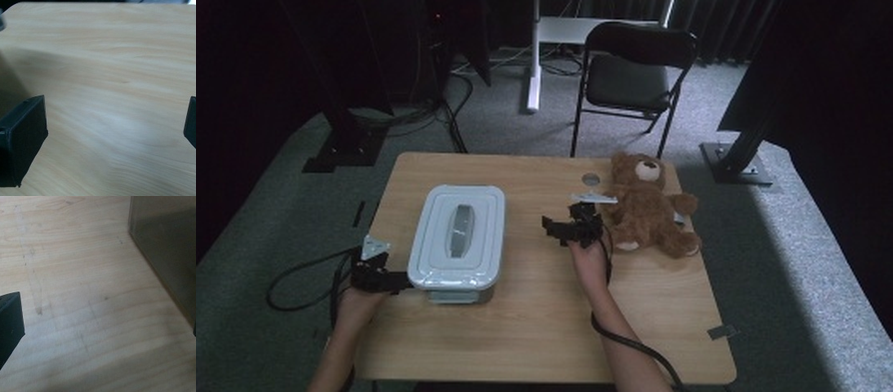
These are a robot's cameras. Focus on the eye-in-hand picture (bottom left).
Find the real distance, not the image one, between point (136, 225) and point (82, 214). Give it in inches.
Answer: Approximately 2.8in.
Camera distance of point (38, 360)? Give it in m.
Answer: Point (38, 360) sits about 0.121m away.
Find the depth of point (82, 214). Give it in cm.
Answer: Roughly 20.9cm.
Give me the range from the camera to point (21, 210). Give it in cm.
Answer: Depth: 20.9cm.
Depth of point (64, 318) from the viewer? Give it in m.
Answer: 0.138m from the camera.
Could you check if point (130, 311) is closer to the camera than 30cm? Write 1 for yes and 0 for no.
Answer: 1
